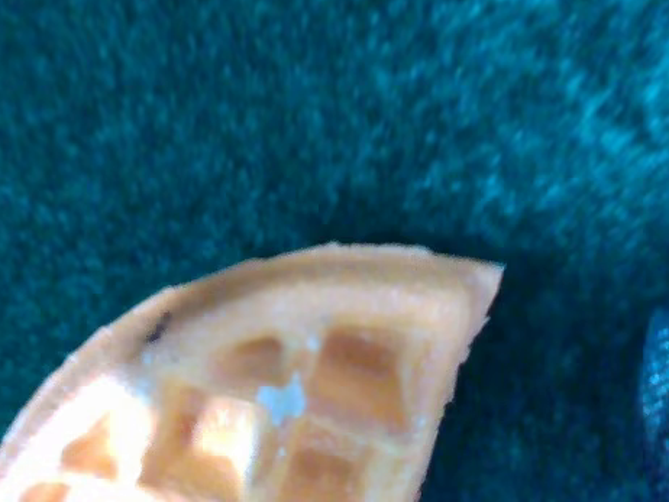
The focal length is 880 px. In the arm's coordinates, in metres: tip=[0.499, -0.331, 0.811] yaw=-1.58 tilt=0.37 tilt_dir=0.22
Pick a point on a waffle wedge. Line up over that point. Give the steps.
Waffle wedge: at (259, 401)
Spot straight below the gripper: (299, 325)
Error right in the image ≈ -0.007 m
Error up in the image ≈ -0.013 m
Image right, in the arm's axes = (cos(yaw), sin(yaw)) = (cos(-1.58), sin(-1.58)) = (-0.009, -1.000)
Image up, in the arm's axes = (-sin(yaw), cos(yaw)) = (1.000, -0.009)
Move = error right × image right + error up × image up = -0.007 × (-0.009, -1.000) + (-0.013) × (1.000, -0.009) = (-0.013, 0.007) m
Goal = tip + move = (0.499, -0.331) + (-0.013, 0.007) = (0.486, -0.324) m
Distance to move = √((-0.013)² + 0.007²) = 0.015 m
Lined up before the move (within 0.02 m)? 0.015 < 0.02, so yes
